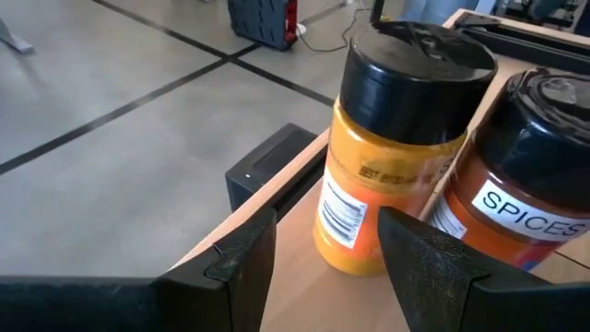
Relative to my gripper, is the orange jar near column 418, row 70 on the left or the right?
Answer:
right
